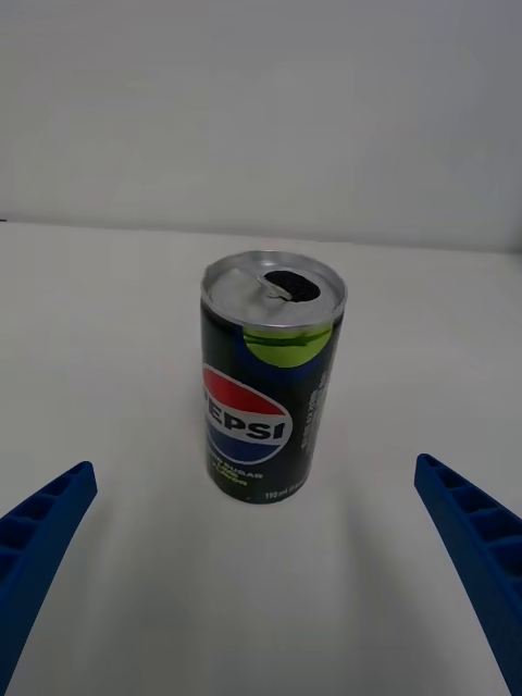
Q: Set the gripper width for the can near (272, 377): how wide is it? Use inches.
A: 1.9 in
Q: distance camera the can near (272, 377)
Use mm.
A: 145 mm
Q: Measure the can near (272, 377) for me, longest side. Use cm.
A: 11.1 cm
